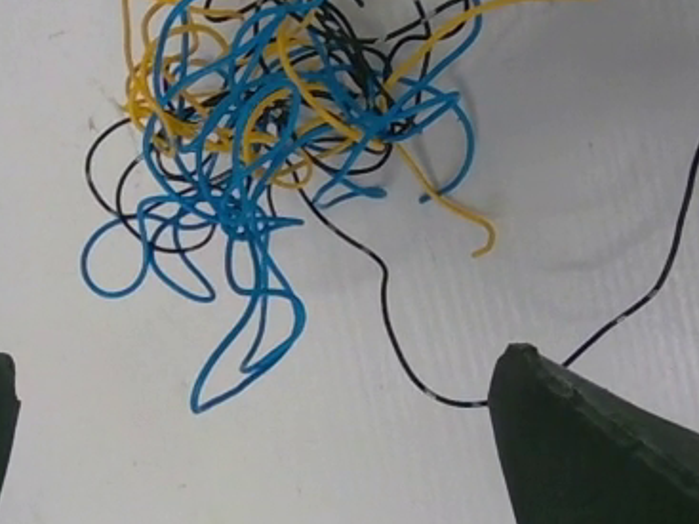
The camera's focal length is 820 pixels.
Using depth, how far is the spot at pixel (269,454) from the spot at pixel (614,431)?
(a) 0.247 m
(b) 0.106 m
(c) 0.162 m
(d) 0.070 m
Answer: a
Work out how far the spot at pixel (153,231) is from the spot at pixel (160,437).
(a) 0.099 m
(b) 0.199 m
Answer: a
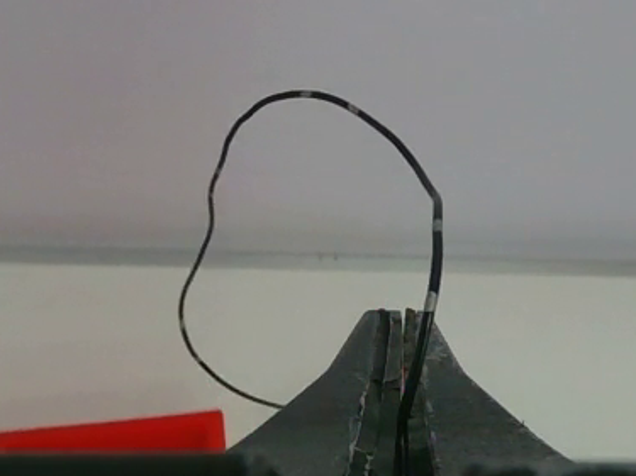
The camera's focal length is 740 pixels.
Using depth, how far is the spot at pixel (336,432) from the spot at pixel (328,307)?
(a) 0.994 m
(b) 4.470 m
(c) 0.469 m
(d) 2.108 m
Answer: c
Work out how far the spot at pixel (50,266) is from the spot at pixel (582,197).
(a) 0.180 m
(b) 0.856 m
(c) 1.865 m
(d) 0.393 m
Answer: d
